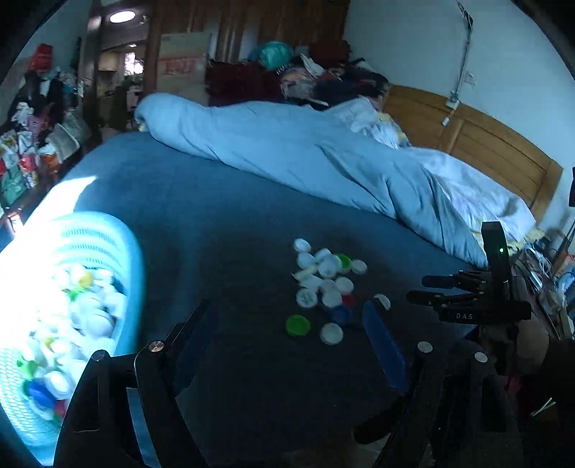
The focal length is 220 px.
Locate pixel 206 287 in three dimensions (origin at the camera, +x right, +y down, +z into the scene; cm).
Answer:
(-12.2, 6.4, 31.8)

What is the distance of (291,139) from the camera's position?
74.6 centimetres

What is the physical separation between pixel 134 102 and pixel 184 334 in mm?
4216

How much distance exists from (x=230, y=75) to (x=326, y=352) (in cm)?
170.1

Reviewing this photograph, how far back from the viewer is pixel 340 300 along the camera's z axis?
0.333 m

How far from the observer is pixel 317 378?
0.795ft

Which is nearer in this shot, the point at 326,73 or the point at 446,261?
the point at 446,261

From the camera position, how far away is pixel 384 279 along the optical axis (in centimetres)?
39.8

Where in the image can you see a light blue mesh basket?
(104, 237)

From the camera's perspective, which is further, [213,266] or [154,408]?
[213,266]

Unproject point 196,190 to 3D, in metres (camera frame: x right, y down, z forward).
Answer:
(-0.231, -0.138, 0.522)

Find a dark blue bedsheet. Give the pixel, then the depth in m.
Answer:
(216, 201), 0.501 m

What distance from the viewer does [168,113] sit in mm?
732

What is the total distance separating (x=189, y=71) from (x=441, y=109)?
5.555 ft

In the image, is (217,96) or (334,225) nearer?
(334,225)

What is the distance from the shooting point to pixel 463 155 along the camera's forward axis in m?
0.862

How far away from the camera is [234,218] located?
46.3 cm

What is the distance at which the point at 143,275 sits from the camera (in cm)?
18.6

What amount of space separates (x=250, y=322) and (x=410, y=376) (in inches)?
10.05

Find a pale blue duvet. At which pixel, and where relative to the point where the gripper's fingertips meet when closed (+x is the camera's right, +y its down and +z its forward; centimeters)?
(304,151), offset (5.7, -33.2, 52.6)
